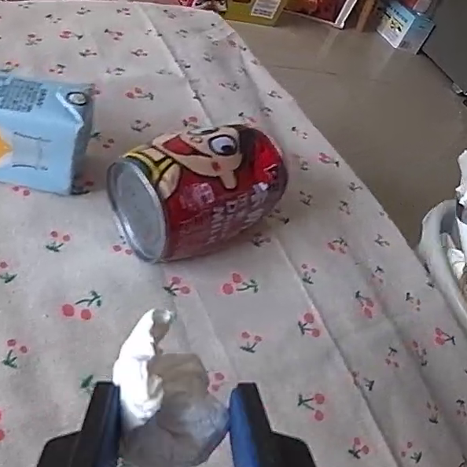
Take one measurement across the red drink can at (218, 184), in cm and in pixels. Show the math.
Physical span ~ 9.0 cm
Edges: (115, 218), (284, 163)
Span in the image = sqrt((284 - 115)**2 + (218 - 163)**2) = 178 px
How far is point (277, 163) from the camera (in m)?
0.240
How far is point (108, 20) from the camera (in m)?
0.354
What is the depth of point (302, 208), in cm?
28.8
